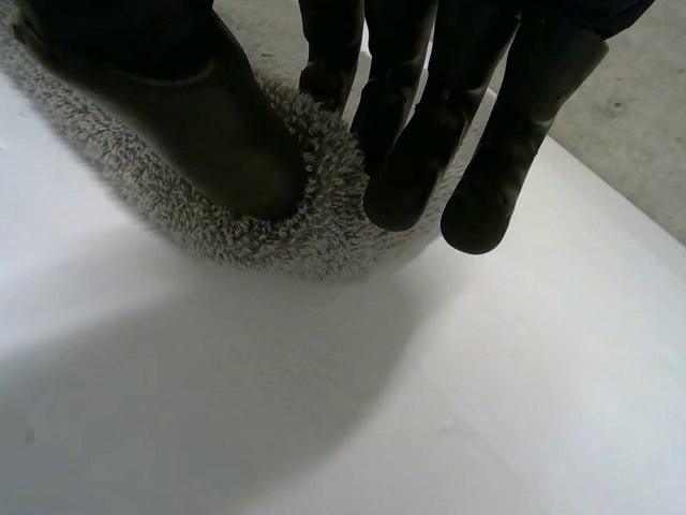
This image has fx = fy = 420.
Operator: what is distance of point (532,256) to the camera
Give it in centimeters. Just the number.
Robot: 25.5
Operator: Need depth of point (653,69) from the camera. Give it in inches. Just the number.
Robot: 19.9
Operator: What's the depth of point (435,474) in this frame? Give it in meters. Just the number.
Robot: 0.121
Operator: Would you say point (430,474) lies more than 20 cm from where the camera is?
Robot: No
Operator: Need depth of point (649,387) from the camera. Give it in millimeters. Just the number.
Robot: 216
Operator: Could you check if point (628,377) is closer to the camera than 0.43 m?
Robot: Yes
